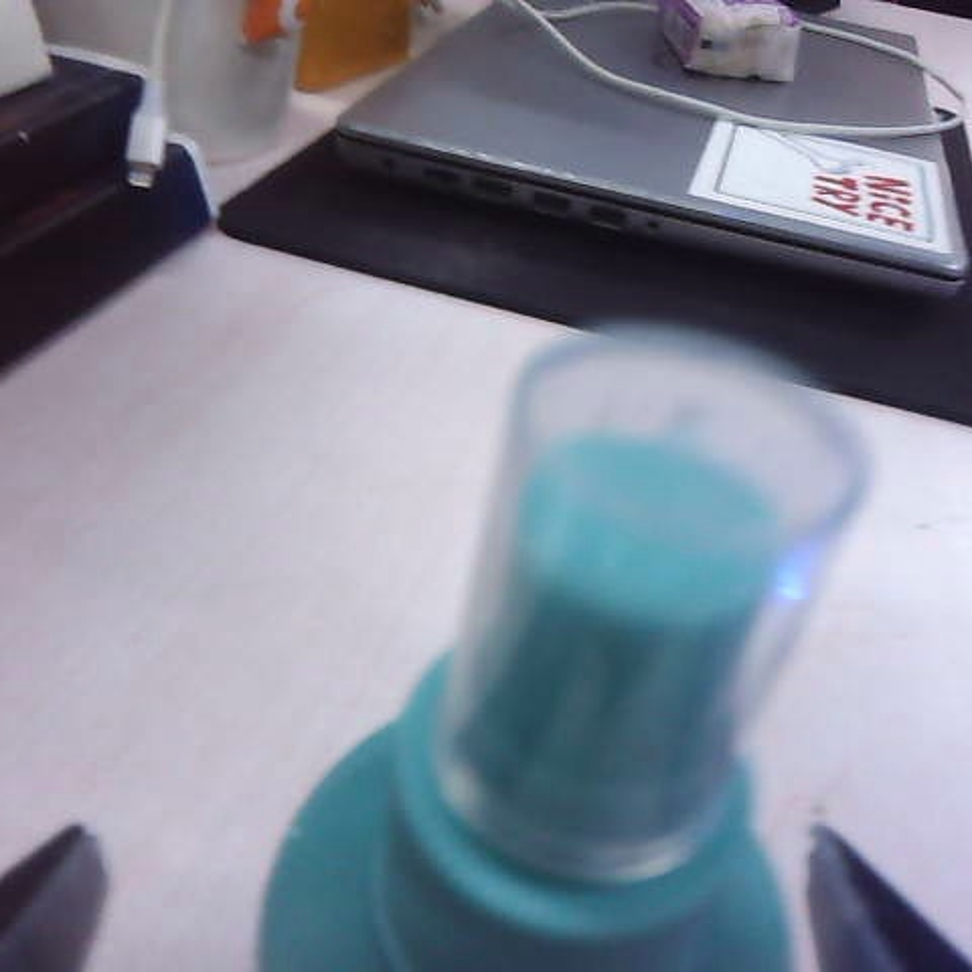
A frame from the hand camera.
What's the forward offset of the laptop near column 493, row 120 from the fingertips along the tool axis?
30.0cm forward.

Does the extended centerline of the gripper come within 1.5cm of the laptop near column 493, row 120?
no

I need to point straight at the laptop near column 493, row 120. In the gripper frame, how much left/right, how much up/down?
0.9cm left / 3.3cm up.

